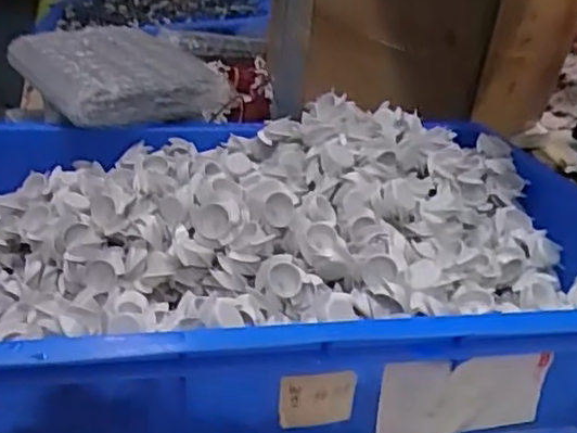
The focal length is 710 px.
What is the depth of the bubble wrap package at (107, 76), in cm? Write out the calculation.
Edge pixels: (8, 47), (233, 97)
True size ≈ 25.7 cm
Size in pixels = sqrt((233 - 8)^2 + (97 - 47)^2) = 230 px
Depth = focal length * true size / size in pixels = 710 * 25.7 / 230 = 79.3 cm
